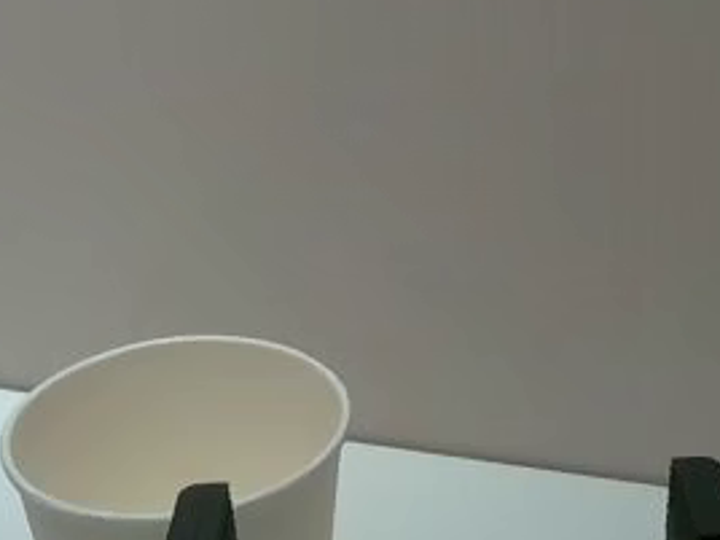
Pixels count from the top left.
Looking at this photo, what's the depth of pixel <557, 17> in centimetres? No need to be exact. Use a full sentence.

From the viewpoint of this photo, pixel <557, 17> is 37 centimetres away.

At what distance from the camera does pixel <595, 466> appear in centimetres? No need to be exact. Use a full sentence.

The depth of pixel <595, 466> is 44 centimetres.

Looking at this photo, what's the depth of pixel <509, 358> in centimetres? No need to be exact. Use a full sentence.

Pixel <509, 358> appears at a camera distance of 43 centimetres.

